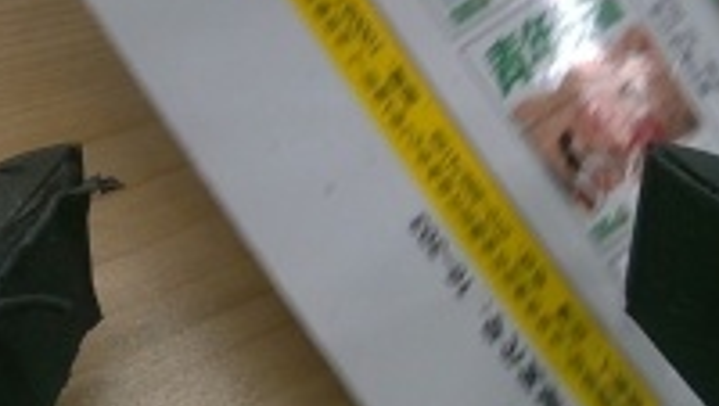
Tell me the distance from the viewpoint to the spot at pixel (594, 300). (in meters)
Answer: Measured from the camera, the spot at pixel (594, 300) is 0.112 m away.
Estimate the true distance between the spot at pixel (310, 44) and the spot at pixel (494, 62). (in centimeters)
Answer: distance from the spot at pixel (310, 44) to the spot at pixel (494, 62) is roughly 2.8 cm
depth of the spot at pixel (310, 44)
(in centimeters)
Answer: Along the camera's viewing axis, the spot at pixel (310, 44) is 11.2 cm out.
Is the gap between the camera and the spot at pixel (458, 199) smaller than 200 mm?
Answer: yes
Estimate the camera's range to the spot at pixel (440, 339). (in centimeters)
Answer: Measured from the camera, the spot at pixel (440, 339) is 11.3 cm away.
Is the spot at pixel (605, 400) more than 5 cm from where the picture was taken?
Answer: yes
